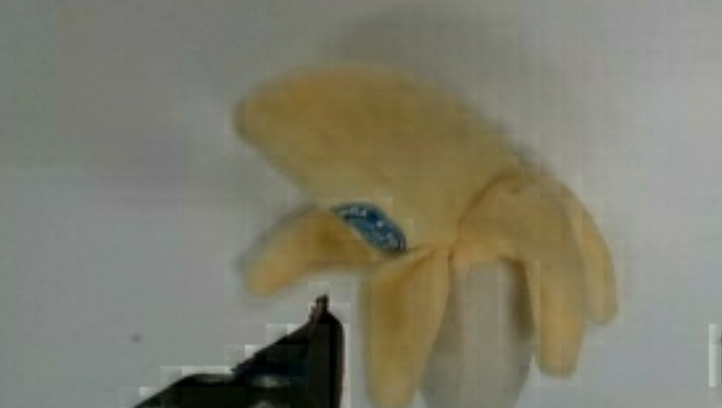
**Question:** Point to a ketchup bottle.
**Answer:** I can't see the ketchup bottle here.

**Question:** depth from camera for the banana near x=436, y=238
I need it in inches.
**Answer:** The depth is 8.6 in.

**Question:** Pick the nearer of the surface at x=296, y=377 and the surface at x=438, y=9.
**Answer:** The surface at x=296, y=377 is nearer.

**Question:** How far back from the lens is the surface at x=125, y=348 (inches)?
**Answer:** The camera is 9.3 in from the surface at x=125, y=348.

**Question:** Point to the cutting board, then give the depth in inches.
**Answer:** No cutting board in view, so I can't say.

